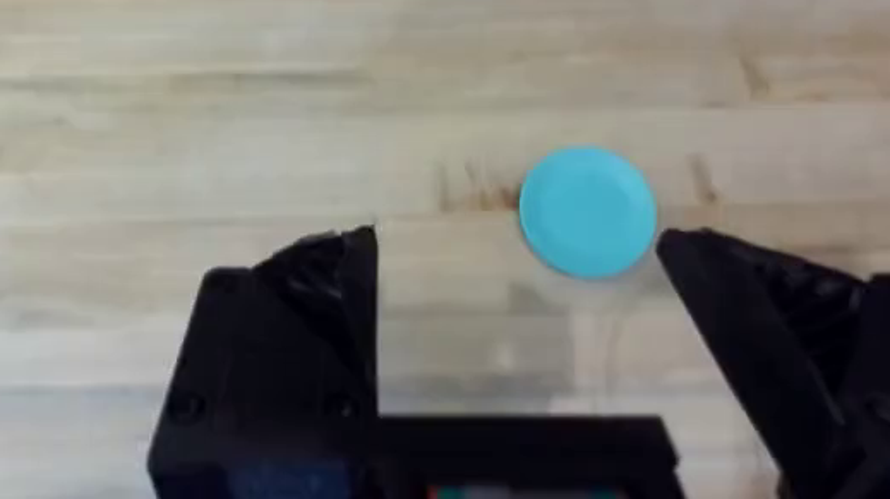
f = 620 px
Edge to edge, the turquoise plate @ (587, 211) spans 0.115m.
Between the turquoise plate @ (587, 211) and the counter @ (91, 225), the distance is 0.425m.
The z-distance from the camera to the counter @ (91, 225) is 0.539m.
